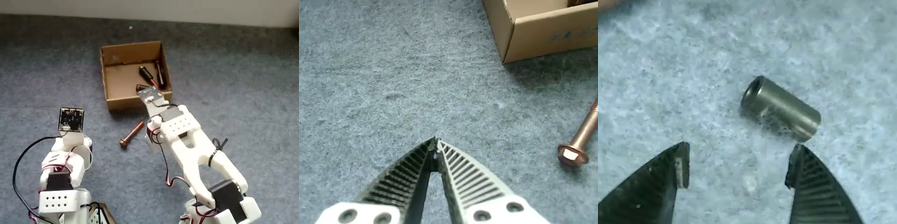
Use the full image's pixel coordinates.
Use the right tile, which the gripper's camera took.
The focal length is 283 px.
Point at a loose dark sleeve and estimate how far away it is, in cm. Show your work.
Position in the image: (780, 110)
Edge pixels: (745, 92), (818, 127)
Span in the image = √((818 - 745)² + (127 - 92)²) = 81 px
Actual span ≈ 3.8 cm
Distance from the camera = focal length · actual span / span in the image = 283 · 3.8 / 81 = 13.3 cm
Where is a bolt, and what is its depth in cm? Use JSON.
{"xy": [600, 0], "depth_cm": 11.5}
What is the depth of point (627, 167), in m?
0.155
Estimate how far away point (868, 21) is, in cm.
12.5
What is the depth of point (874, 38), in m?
0.127
